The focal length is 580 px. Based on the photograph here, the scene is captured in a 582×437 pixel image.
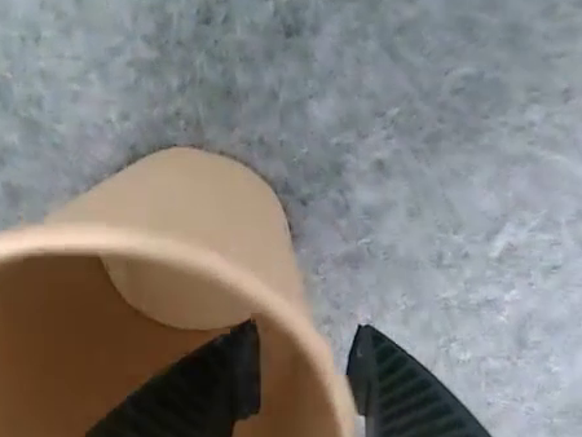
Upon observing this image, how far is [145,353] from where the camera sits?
0.16 metres

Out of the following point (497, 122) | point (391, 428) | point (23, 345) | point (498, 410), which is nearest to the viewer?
point (391, 428)

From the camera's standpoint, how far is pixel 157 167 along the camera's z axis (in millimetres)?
131

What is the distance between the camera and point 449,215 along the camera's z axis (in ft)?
0.52

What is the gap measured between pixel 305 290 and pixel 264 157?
4.0 cm

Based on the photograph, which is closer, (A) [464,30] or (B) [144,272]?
(A) [464,30]

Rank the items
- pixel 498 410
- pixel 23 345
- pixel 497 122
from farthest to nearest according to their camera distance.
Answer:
1. pixel 498 410
2. pixel 497 122
3. pixel 23 345

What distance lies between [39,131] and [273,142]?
0.06m

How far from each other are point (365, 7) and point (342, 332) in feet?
0.29

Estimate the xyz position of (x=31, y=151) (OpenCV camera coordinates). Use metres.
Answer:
(-0.068, -0.017, 0.156)

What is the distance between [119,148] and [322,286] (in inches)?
2.63

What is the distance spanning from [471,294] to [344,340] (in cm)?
3.9

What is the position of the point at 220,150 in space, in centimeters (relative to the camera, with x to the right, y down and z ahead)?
(-1.8, -1.8, 15.5)

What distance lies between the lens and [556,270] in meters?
0.16

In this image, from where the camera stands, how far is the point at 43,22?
14.5 centimetres

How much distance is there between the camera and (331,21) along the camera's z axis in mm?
143

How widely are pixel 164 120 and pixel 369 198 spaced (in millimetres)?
57

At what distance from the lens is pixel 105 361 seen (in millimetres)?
143

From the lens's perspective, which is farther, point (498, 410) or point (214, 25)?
point (498, 410)

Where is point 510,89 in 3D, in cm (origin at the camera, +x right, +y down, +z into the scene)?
(5.5, -3.2, 14.7)

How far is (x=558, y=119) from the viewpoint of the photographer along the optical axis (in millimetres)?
149

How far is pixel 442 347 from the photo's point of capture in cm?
17.2
